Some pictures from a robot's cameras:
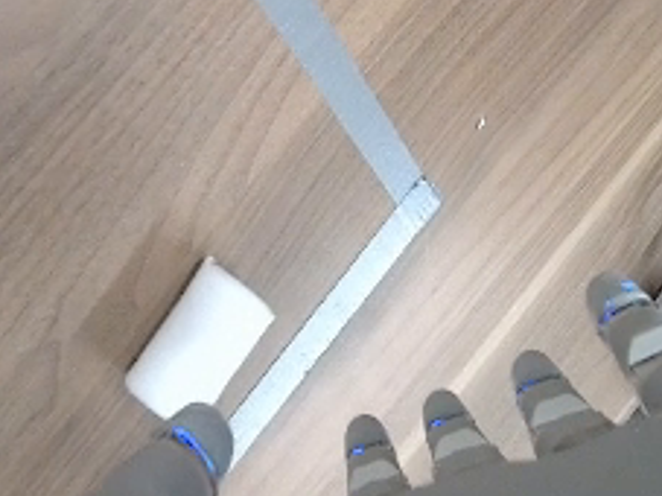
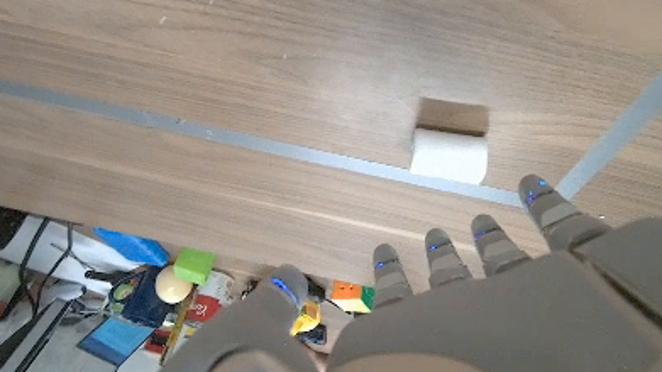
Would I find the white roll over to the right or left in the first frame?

left

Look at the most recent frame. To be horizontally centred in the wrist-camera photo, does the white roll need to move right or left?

left

